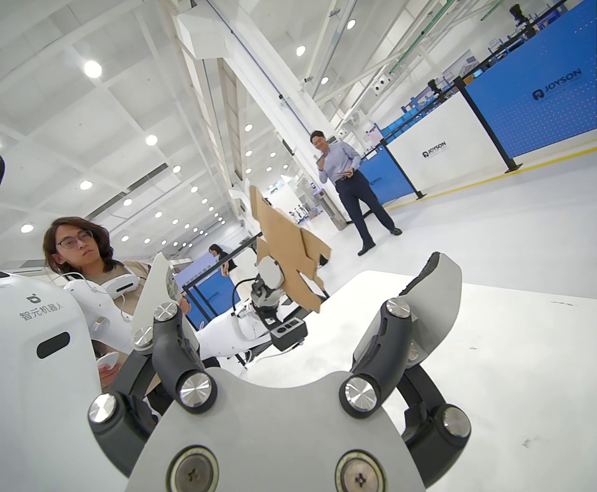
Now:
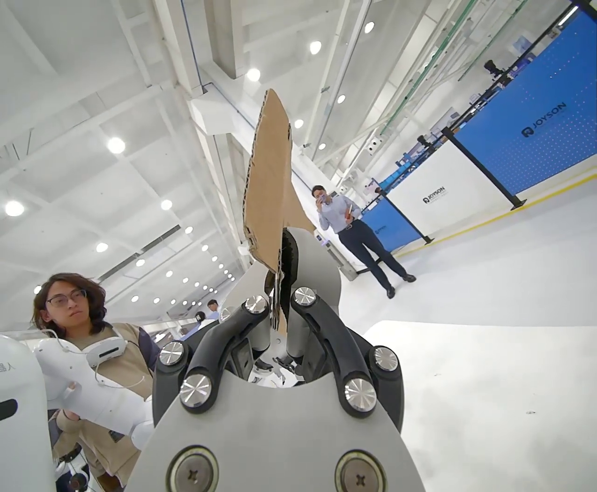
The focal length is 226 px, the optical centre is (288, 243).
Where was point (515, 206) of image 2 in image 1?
[509, 169]
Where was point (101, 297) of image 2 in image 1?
[106, 237]
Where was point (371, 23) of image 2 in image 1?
out of view
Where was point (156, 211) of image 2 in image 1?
[141, 147]
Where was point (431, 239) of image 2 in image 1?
[423, 195]
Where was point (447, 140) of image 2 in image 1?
[458, 92]
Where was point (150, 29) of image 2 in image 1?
out of view
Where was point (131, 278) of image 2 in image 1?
[120, 218]
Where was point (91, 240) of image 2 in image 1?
[73, 177]
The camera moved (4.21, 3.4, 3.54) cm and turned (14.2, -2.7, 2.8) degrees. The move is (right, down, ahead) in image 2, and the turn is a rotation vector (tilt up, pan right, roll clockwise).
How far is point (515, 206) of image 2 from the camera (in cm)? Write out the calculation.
Same point in image 1: (509, 169)
Lens distortion: too large to triangulate
Depth ≈ 223.8 cm
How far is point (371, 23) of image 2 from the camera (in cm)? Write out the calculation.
Same point in image 1: out of view, so can't triangulate
Depth ≈ 336.4 cm
